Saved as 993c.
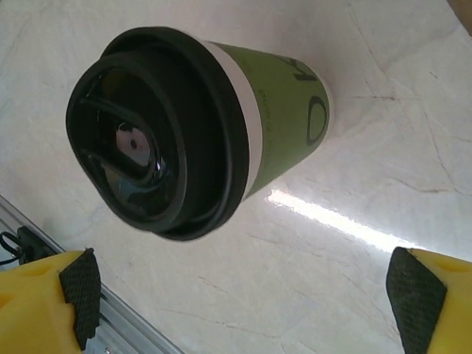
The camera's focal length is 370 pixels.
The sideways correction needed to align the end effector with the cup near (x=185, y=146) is 1.9 cm left.
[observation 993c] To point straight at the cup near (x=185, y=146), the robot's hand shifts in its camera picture up.
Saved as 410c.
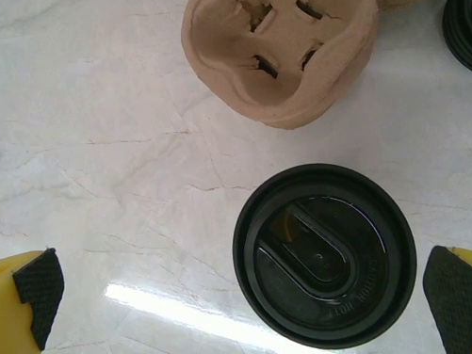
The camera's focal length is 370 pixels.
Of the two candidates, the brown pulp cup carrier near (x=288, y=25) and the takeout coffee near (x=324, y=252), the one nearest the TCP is the takeout coffee.
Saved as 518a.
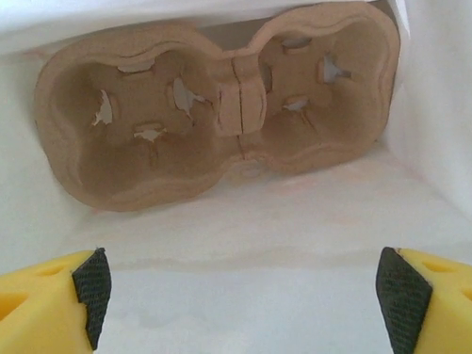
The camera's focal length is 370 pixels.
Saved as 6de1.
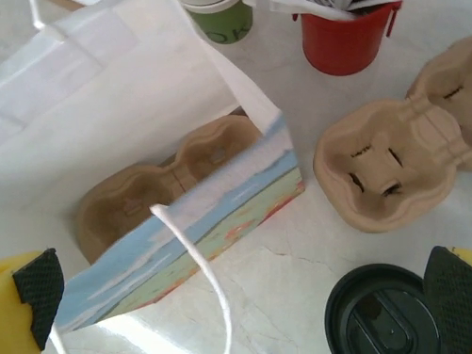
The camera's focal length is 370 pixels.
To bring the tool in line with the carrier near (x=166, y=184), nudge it left.
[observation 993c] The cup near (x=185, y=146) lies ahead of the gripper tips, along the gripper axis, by 4.0 cm.
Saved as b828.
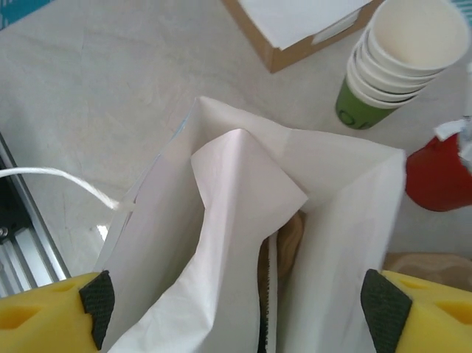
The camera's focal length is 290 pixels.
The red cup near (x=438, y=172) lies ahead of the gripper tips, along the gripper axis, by 22.9 cm.
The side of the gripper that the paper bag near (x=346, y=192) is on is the right.
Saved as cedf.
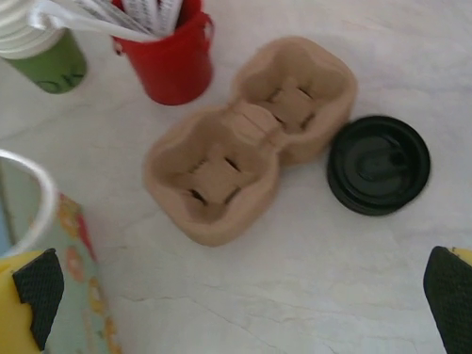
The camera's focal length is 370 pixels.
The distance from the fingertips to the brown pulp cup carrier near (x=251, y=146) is 23.3 cm.
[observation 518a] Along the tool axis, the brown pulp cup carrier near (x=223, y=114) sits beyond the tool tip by 12.9 cm.
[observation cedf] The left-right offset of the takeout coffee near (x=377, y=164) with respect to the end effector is 13.3 cm right.
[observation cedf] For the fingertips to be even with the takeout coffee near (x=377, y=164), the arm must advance 23.7 cm.
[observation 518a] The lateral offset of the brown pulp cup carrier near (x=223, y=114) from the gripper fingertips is 1.0 cm left.
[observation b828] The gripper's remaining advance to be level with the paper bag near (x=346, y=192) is 10.9 cm.
